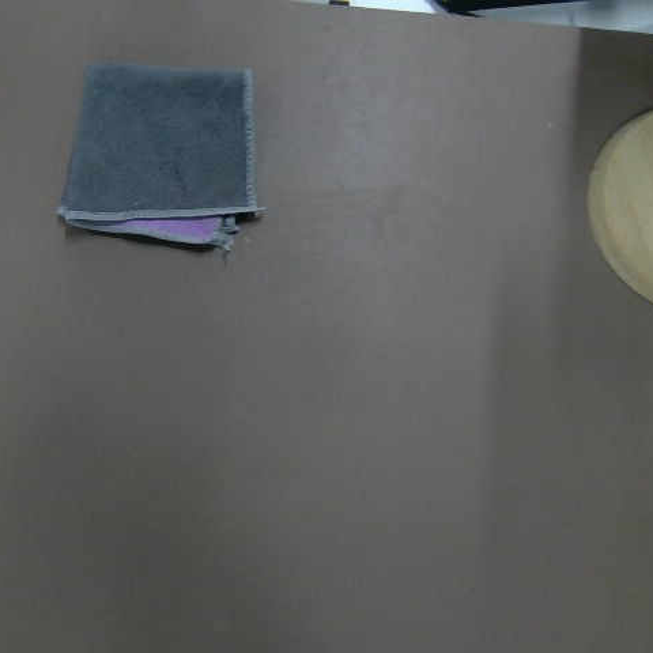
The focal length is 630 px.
For the grey cloth, the width is 13 centimeters.
